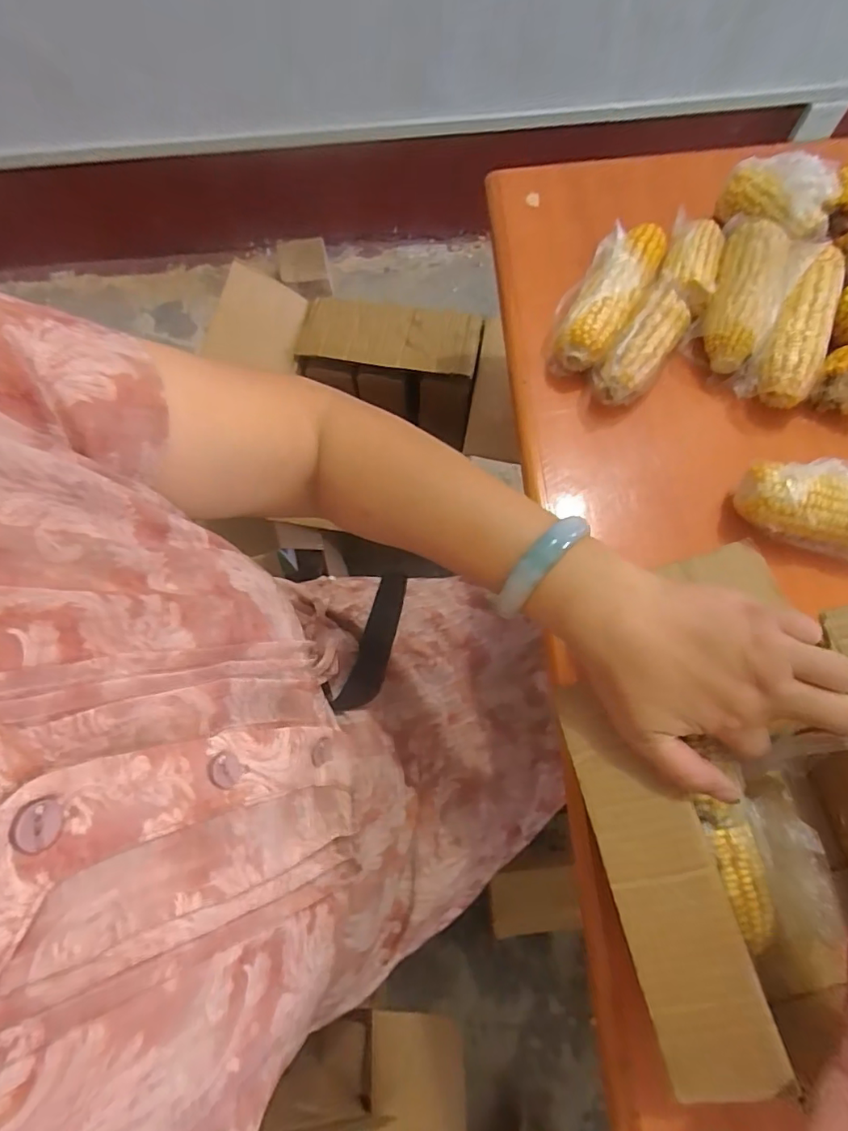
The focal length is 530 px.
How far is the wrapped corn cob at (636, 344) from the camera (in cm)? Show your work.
Endpoints: (682, 294), (603, 404)
Real size ≈ 11.3 cm
Size in the image = √((682 - 603)² + (404 - 294)²) = 135 px
Depth = focal length · real size / size in the image = 530 · 11.3 / 135 = 44.4 cm
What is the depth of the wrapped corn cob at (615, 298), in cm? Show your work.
Endpoints: (651, 223), (560, 373)
Real size ≈ 15.4 cm
Size in the image = √((651 - 560)² + (373 - 223)²) = 175 px
Depth = focal length · real size / size in the image = 530 · 15.4 / 175 = 46.6 cm
